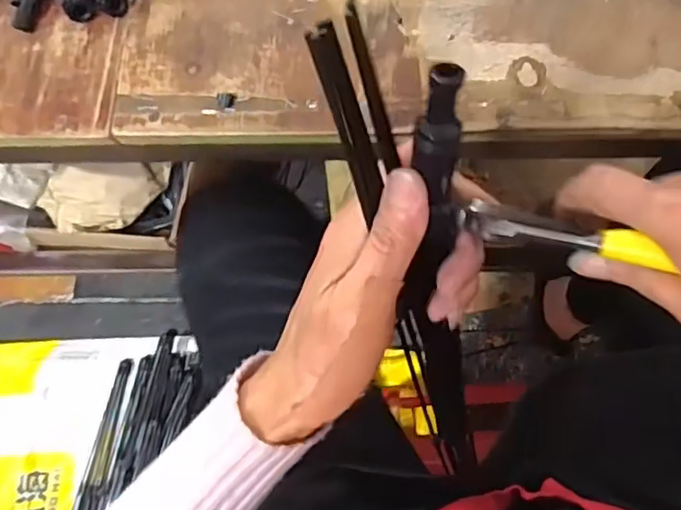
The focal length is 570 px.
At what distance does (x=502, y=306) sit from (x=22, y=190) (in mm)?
742

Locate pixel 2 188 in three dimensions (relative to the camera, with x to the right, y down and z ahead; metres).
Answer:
(-0.379, -0.081, 0.749)

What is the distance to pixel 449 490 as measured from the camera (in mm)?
442

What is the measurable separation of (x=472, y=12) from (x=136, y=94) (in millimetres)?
235

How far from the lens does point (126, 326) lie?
3.868 feet

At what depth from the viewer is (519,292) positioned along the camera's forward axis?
1.02 metres

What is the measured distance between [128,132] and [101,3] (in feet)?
0.30

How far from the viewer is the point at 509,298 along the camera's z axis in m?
1.03

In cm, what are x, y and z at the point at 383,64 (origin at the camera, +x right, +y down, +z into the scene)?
(3.2, -13.1, 38.5)

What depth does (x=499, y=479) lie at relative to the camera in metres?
0.44

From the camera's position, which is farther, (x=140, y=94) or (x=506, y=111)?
(x=140, y=94)

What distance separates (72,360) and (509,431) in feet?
3.07

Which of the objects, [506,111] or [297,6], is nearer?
[506,111]

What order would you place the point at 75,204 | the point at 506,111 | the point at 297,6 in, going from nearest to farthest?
1. the point at 506,111
2. the point at 297,6
3. the point at 75,204

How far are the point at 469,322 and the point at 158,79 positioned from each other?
0.77m

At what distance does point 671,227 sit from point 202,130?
30.9 cm

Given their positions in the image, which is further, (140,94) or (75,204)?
(75,204)

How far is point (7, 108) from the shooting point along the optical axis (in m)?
0.42

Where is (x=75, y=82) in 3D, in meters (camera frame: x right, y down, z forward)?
(-0.171, -0.118, 0.419)

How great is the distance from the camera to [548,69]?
0.37 metres

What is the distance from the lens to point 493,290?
103.7 cm

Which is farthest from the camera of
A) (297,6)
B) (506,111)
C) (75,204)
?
(75,204)

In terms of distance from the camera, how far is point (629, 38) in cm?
36.1
